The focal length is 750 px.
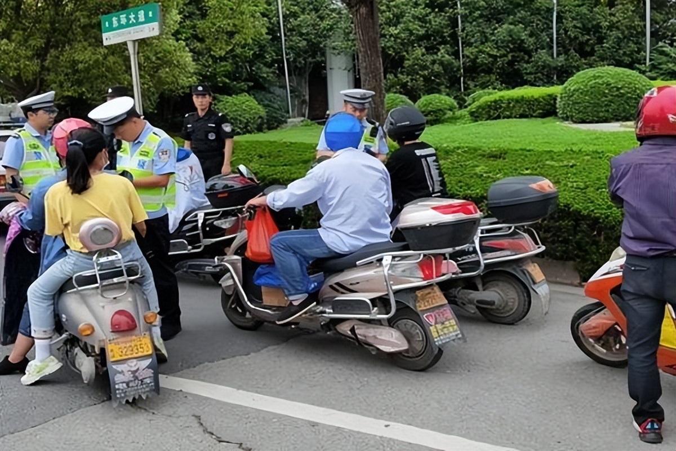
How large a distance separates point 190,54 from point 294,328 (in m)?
14.8

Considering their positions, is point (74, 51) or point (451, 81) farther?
point (451, 81)

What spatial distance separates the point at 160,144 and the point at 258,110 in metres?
19.0

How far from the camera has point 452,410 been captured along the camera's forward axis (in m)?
4.14

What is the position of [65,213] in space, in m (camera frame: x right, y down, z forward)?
(-1.56, -0.07, 4.31)

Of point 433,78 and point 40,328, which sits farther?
point 433,78

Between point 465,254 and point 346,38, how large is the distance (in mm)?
22492

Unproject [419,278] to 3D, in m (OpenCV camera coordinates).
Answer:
(0.50, 0.32, 4.62)

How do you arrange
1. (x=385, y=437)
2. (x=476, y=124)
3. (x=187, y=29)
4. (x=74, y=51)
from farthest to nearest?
(x=187, y=29) > (x=476, y=124) > (x=74, y=51) > (x=385, y=437)

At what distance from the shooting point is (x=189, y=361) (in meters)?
5.08

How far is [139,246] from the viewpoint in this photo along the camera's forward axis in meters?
5.32

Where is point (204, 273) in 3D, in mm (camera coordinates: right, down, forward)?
(-1225, 438, 6930)

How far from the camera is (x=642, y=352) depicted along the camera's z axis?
3605 mm

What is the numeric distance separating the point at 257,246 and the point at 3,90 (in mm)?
15152

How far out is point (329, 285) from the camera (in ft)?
16.3

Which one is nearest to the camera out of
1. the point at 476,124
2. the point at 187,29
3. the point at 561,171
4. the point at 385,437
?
the point at 385,437

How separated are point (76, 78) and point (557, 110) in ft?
37.1

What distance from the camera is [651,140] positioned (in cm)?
357

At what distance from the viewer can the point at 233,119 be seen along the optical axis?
2334 cm

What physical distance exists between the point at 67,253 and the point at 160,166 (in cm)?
108

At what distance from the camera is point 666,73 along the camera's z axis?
987 inches

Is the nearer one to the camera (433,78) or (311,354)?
(311,354)

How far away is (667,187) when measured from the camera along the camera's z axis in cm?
345
